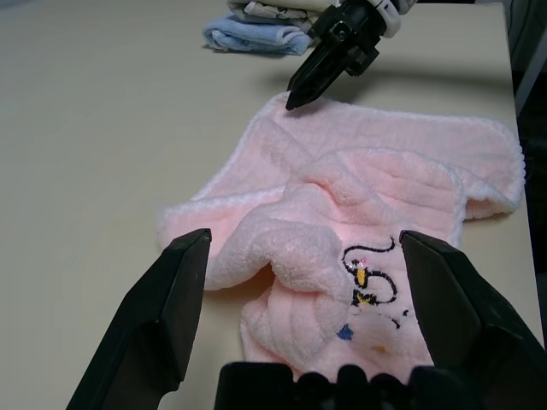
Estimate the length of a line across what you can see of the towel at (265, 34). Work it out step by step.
True size ~ 16.7 cm
Edge pixels: (203, 31), (310, 37)
Apparent size = sqrt((310 - 203)**2 + (37 - 31)**2) = 107 px
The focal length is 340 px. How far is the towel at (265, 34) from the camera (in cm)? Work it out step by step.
Depth = focal length * true size / apparent size = 340 * 16.7 / 107 = 53.1 cm
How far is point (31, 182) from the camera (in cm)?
30.7
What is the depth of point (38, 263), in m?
0.235
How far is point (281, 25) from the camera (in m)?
0.496
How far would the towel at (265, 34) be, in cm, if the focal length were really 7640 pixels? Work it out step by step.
Depth = focal length * true size / apparent size = 7640 * 16.7 / 107 = 1192.4 cm
